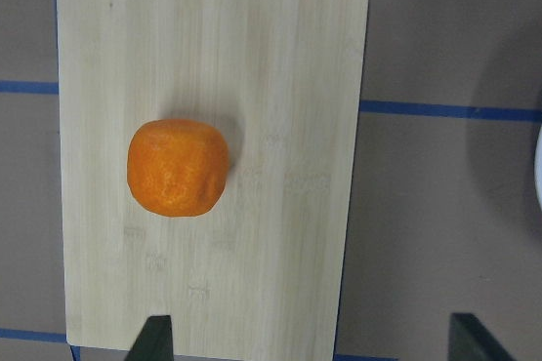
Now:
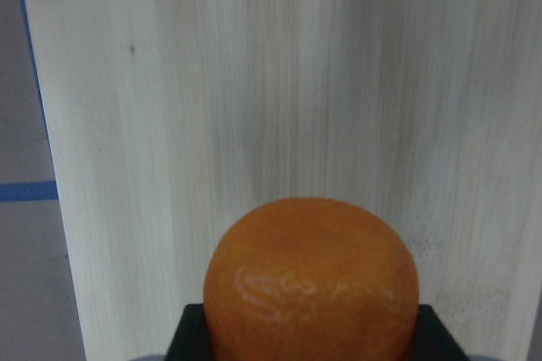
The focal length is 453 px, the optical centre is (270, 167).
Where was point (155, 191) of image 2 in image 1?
[116, 91]
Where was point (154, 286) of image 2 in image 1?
[110, 153]
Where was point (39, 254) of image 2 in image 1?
[42, 129]
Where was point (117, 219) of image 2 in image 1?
[92, 107]
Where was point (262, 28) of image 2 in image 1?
[183, 0]
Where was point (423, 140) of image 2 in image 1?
[272, 71]
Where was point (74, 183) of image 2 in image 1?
[69, 82]
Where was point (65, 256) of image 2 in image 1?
[58, 132]
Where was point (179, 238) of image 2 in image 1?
[128, 122]
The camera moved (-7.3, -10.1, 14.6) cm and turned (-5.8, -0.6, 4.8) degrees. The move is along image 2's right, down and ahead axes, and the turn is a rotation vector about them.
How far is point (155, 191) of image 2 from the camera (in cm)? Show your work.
In image 1: (116, 91)
Lens distortion: small
Without the rotation = (116, 91) rotated by (5.8, 0.6, -4.8) degrees = (110, 57)
Disparity in y = 57 - 191 = -134 px
Pixels from centre = 57 - 167 = -110 px
Depth = (focal length * move down - pixels from centre * move ahead) / disparity = (453 * (-10.1) - (-110) * 14.6) / (-134) = (-4575.3 - (-1606)) / (-134) = -2969.3 / (-134) = 22.2 cm
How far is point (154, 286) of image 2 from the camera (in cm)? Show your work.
In image 1: (110, 153)
Lens distortion: small
Without the rotation = (110, 153) rotated by (5.8, 0.6, -4.8) degrees = (112, 120)
Disparity in y = 120 - 286 = -166 px
Pixels from centre = 120 - 167 = -47 px
Depth = (focal length * move down - pixels from centre * move ahead) / disparity = (453 * (-10.1) - (-47) * 14.6) / (-166) = (-4575.3 - (-686.2)) / (-166) = -3889.1 / (-166) = 23.4 cm
